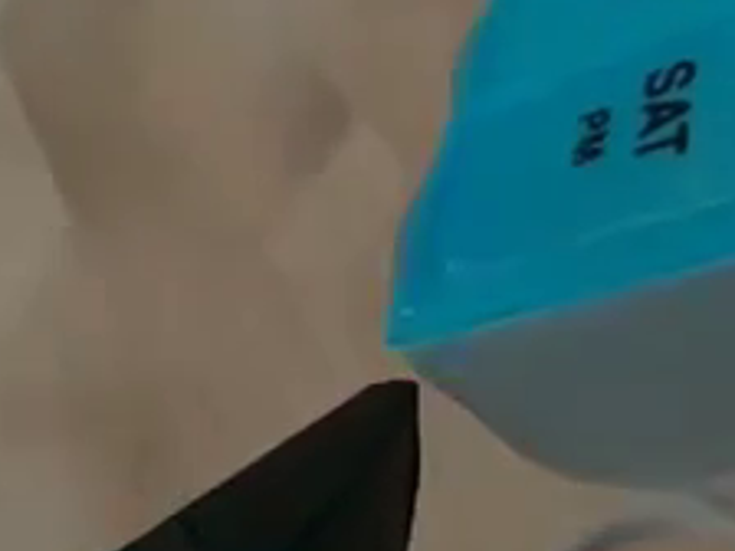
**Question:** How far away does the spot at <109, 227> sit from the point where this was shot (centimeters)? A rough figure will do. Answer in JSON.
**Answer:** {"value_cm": 31}

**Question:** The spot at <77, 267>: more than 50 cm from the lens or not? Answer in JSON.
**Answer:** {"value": false}

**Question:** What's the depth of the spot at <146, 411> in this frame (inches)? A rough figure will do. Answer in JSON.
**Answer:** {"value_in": 11}

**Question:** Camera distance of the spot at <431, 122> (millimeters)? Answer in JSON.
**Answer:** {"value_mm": 235}

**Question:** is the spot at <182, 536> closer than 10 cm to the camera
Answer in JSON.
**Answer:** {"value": true}

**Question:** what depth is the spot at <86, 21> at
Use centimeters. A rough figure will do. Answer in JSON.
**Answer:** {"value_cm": 37}

